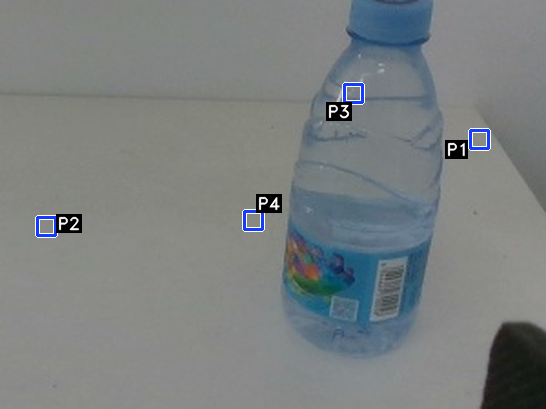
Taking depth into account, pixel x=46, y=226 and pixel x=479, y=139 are 32 cm apart.
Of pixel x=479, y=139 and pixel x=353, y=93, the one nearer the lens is pixel x=353, y=93.
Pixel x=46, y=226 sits 46 cm from the camera.
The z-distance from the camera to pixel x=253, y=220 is 49 cm.
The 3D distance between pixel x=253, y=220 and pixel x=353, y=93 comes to 17 cm.
